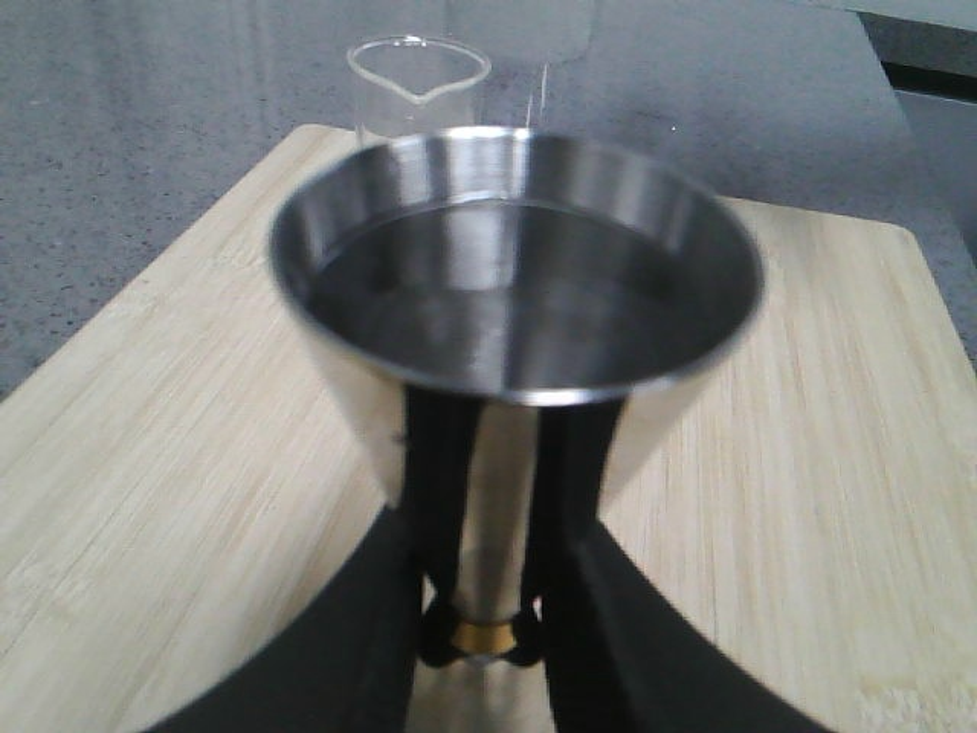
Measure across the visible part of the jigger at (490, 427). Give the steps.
True size ≈ 7.4 cm
Opposite edges: (490, 663), (492, 128)
Size in the image = sqrt((492 - 490)^2 + (663 - 128)^2) = 535 px
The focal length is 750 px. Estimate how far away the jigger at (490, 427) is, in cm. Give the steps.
Distance from the camera = focal length * true size / size in the image = 750 * 7.4 / 535 = 10.4 cm
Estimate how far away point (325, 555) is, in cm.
17.5
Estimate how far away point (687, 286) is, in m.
0.09
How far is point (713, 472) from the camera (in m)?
0.21
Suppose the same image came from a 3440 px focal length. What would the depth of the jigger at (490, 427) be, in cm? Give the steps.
Distance from the camera = focal length * true size / size in the image = 3440 * 7.4 / 535 = 47.6 cm
